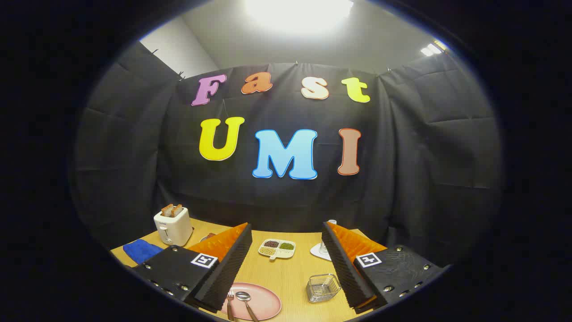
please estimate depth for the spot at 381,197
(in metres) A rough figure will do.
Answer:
0.73
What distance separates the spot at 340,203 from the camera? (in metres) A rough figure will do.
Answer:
0.75
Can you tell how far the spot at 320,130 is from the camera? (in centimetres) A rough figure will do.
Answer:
75
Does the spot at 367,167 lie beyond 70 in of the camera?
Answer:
No
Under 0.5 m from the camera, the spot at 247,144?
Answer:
No
